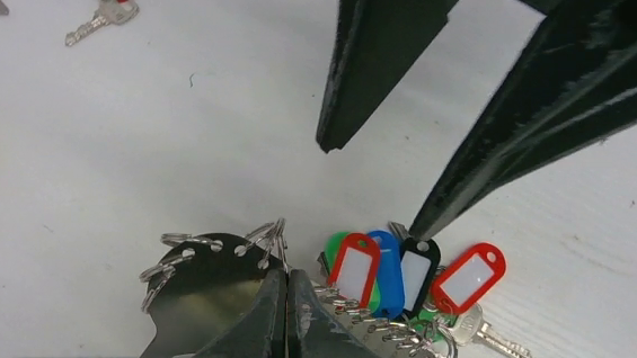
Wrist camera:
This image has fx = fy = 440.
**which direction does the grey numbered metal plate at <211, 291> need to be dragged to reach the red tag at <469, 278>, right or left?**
right

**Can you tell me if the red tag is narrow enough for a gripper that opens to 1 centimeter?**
no

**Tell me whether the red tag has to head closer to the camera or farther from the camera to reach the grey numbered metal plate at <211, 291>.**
closer

